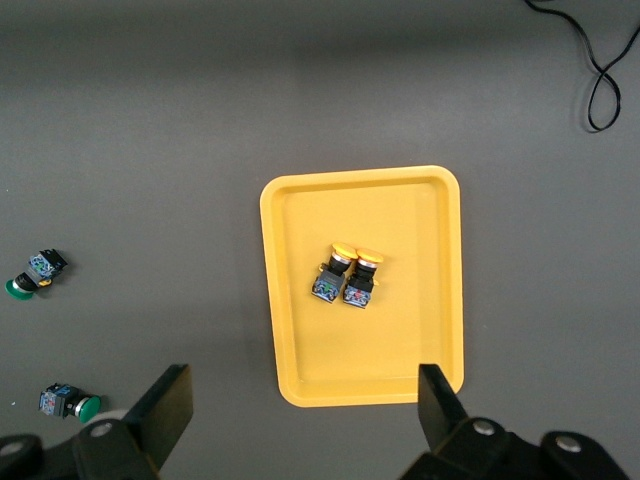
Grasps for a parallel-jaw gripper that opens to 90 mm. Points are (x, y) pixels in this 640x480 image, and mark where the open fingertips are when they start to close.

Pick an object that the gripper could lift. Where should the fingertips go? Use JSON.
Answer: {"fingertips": [[315, 263], [376, 281]]}

